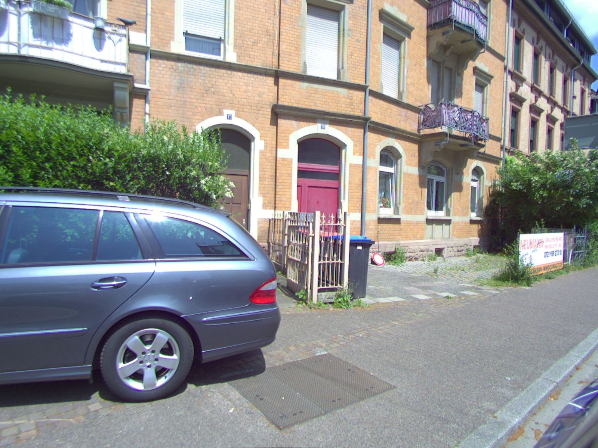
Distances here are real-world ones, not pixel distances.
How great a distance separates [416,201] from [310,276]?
6465mm

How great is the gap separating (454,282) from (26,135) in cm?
802

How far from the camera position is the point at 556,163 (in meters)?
14.1

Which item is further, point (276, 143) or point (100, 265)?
point (276, 143)

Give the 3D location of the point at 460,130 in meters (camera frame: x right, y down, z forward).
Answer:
(5.97, -3.33, 14.03)

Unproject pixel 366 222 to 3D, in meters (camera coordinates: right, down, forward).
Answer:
(1.91, -0.05, 10.64)

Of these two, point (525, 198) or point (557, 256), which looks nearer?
point (557, 256)

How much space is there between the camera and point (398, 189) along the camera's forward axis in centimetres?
1177

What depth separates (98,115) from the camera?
4958mm

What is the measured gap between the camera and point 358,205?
1023cm

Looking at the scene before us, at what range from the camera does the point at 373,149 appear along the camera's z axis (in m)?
10.7

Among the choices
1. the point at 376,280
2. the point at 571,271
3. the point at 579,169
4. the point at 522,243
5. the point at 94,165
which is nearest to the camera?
the point at 94,165

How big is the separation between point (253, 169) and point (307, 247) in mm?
3863

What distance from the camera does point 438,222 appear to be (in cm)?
1335

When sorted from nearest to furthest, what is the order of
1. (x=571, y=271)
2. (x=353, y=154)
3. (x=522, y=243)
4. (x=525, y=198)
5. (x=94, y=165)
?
(x=94, y=165) < (x=522, y=243) < (x=353, y=154) < (x=571, y=271) < (x=525, y=198)

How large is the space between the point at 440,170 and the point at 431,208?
1.68 meters

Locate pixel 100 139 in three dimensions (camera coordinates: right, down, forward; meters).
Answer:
(-2.34, -0.96, 4.26)

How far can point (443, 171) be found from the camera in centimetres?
1420

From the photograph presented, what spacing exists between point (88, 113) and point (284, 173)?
5.43 m

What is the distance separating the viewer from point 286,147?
30.6 feet

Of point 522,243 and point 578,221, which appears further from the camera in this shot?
point 578,221

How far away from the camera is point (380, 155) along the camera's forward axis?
1183 cm

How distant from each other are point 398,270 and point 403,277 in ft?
3.41
